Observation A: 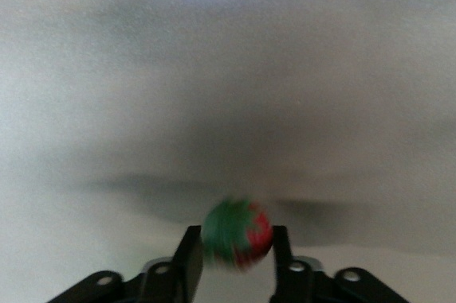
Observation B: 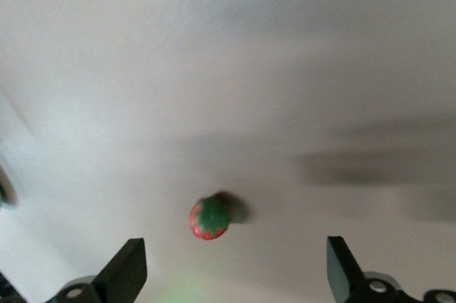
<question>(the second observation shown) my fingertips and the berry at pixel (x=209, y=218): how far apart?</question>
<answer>About 6.5 cm.</answer>
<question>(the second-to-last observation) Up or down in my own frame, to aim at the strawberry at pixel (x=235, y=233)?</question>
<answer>Up.</answer>
